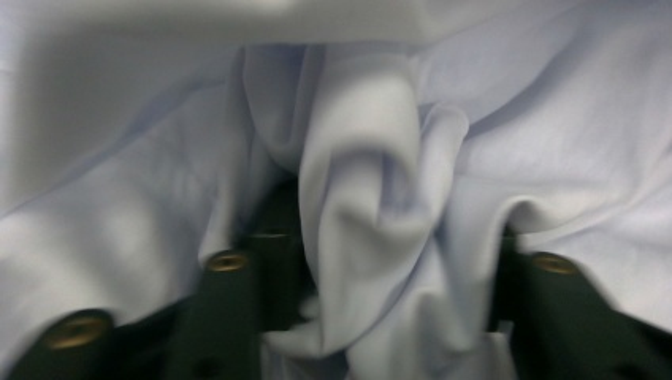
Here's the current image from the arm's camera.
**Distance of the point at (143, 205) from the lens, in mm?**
about 123 millimetres

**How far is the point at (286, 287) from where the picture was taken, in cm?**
about 7.9 centimetres

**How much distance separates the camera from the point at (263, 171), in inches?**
about 4.1 inches

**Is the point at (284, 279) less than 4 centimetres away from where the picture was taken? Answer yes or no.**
no

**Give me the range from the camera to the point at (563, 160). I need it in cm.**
about 9.9 centimetres

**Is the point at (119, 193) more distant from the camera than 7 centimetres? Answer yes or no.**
yes

